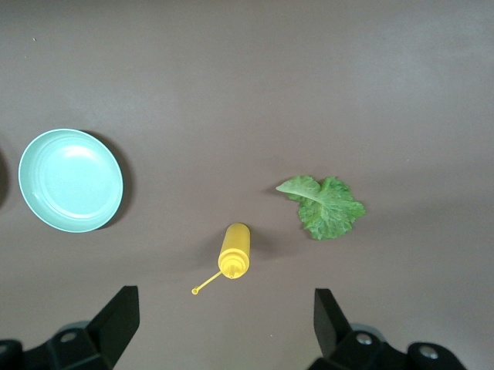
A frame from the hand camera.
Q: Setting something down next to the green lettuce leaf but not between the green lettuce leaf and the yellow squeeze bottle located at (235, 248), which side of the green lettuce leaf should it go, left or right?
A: right
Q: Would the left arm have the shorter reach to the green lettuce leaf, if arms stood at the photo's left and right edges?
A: no
